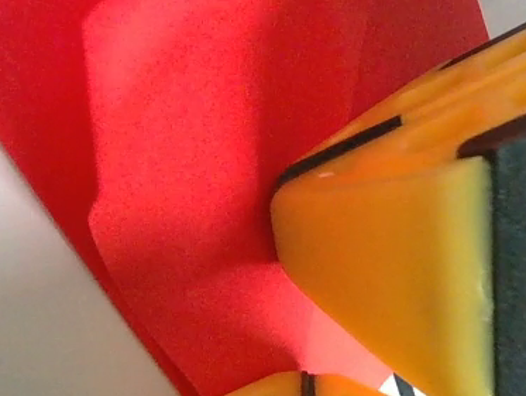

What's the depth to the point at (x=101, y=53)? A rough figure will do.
74mm
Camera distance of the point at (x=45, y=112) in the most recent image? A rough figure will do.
70mm
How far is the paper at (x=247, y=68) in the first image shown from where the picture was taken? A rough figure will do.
87mm
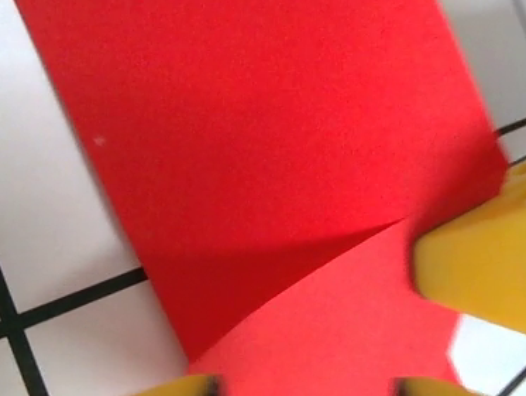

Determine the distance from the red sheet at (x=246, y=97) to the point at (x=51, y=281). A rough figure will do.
67mm
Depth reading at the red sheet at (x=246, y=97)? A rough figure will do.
142mm
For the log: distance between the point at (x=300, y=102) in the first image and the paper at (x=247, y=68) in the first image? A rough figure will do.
12mm
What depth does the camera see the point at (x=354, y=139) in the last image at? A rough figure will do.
138mm
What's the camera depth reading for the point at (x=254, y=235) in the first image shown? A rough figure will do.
89mm
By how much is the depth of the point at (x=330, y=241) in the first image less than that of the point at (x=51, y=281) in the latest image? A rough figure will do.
66mm
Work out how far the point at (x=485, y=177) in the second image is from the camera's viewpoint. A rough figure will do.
136mm
